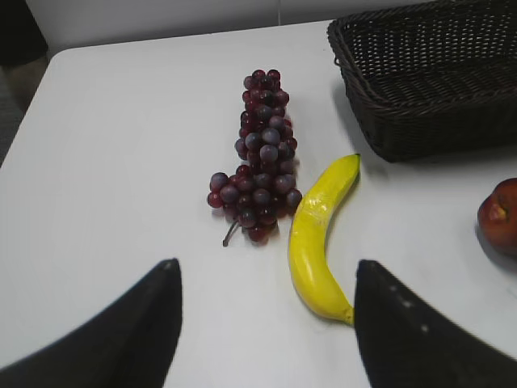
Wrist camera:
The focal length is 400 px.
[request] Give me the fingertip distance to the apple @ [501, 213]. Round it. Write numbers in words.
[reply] Twenty-seven centimetres.
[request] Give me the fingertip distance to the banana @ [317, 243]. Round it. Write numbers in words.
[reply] Twenty-three centimetres.
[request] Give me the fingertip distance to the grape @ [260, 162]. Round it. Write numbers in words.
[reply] Twenty-seven centimetres.
